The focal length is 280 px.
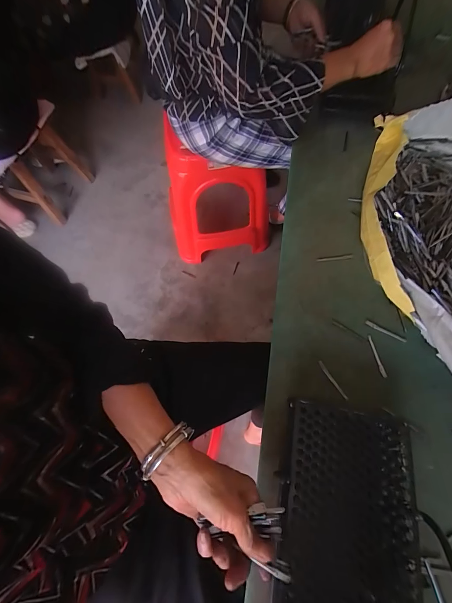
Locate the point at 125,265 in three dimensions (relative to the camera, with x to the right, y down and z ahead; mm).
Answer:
(-450, -160, 1276)

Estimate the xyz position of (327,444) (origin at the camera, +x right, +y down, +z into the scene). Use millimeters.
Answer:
(121, 171, 341)

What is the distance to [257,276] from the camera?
3.856 feet

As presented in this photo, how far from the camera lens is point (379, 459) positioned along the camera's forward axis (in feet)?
1.070

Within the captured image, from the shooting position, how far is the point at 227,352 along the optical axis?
562 mm

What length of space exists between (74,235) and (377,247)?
4.385 feet

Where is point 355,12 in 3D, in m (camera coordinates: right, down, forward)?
(0.290, -0.645, 0.635)

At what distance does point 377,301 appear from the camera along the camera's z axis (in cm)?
49.0

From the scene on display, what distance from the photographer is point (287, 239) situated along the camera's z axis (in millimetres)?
547

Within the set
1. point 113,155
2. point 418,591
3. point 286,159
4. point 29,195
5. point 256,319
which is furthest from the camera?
point 113,155

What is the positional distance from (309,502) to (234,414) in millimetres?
239

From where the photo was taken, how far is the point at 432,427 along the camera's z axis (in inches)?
15.98

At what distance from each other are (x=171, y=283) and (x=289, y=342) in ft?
2.702

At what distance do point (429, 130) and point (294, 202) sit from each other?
33.6 centimetres

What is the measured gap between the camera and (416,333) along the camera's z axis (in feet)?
1.513

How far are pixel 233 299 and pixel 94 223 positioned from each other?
0.818m

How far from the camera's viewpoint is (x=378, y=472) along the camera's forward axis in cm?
32.0

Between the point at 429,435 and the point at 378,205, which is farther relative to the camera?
the point at 378,205

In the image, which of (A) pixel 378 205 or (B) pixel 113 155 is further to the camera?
(B) pixel 113 155

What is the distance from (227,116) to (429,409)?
75.5 cm

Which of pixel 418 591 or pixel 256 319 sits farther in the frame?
pixel 256 319

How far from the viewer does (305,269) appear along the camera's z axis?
0.523 m

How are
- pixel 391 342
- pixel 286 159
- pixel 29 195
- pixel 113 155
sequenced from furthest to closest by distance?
pixel 113 155 > pixel 29 195 > pixel 286 159 > pixel 391 342
